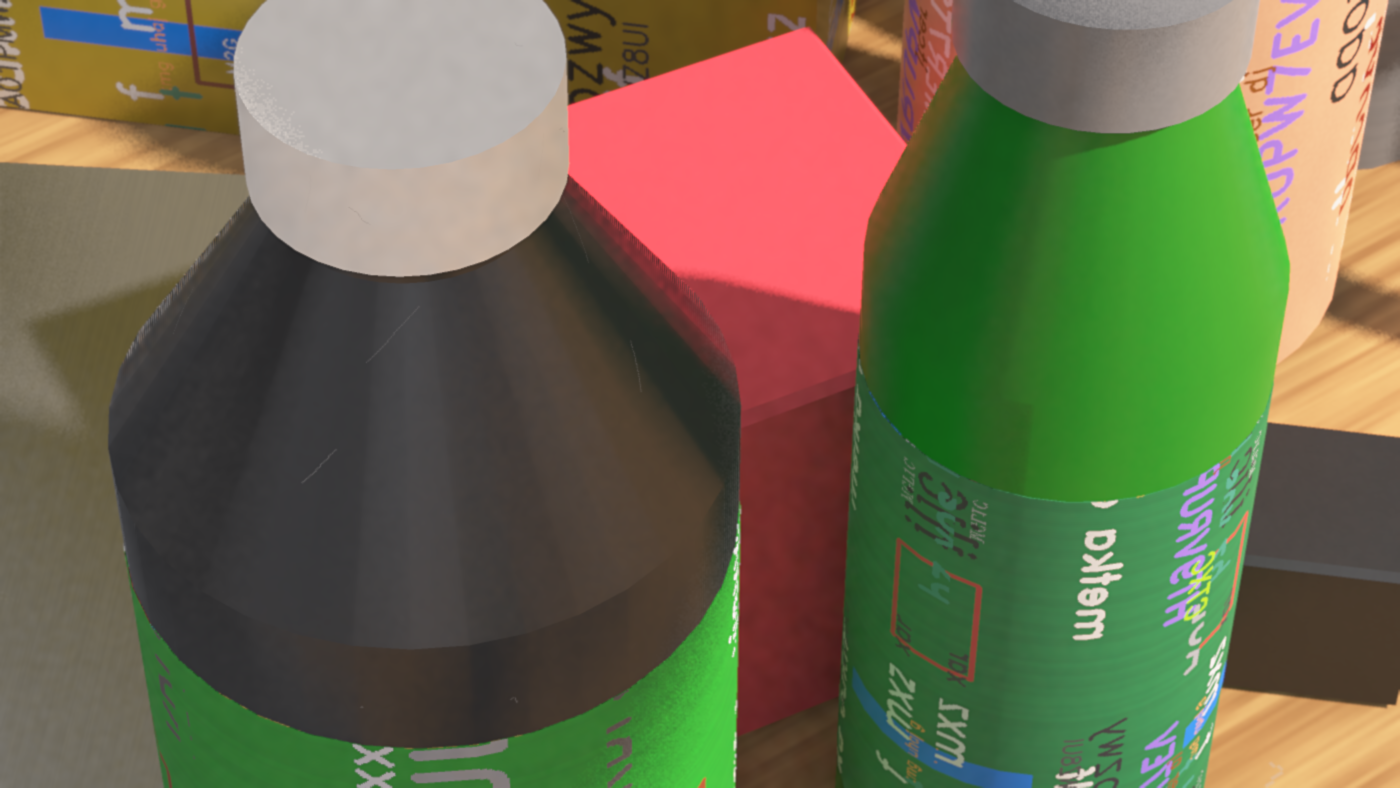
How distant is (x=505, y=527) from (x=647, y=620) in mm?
21

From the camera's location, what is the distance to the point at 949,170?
1.178ft

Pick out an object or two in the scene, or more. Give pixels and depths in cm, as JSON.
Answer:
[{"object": "bottle", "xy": [428, 439], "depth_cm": 32.8}]

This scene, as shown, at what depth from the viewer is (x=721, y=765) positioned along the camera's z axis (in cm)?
38.0

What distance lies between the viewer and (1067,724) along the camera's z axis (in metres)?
0.398

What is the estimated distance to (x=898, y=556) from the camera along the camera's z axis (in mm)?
391

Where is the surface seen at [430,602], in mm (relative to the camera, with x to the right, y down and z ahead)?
(-25, 19, 332)

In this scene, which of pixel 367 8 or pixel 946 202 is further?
pixel 946 202

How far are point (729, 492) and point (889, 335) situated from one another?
0.030 meters

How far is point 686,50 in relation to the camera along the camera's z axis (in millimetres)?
509

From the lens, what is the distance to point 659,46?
1.672ft

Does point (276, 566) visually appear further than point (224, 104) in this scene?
No

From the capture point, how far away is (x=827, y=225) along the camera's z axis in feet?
1.434

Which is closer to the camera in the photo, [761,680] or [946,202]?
[946,202]

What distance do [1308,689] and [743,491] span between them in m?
0.087

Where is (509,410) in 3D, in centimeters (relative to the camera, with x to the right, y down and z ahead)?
(-1.8, 0.2, 32.9)

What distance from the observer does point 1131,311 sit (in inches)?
14.05

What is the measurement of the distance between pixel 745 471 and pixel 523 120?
0.367ft
